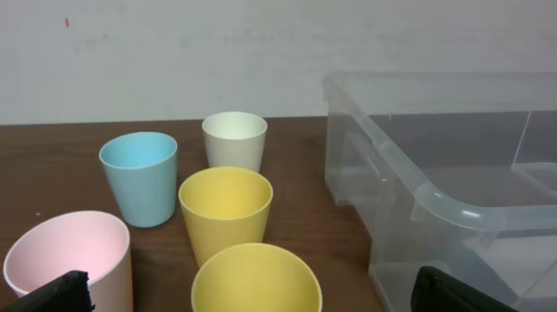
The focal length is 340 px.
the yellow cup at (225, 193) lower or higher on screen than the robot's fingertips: higher
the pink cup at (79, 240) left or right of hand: left
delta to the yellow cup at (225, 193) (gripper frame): 0.7 inches to the left, 3.6 inches down, 8.0 inches forward
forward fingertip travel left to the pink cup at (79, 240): 5.3 inches
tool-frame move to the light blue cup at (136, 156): 4.6 inches to the left, 3.1 inches down, 10.2 inches forward
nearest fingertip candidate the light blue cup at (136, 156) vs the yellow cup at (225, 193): the yellow cup
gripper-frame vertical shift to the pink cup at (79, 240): 3.6 inches down
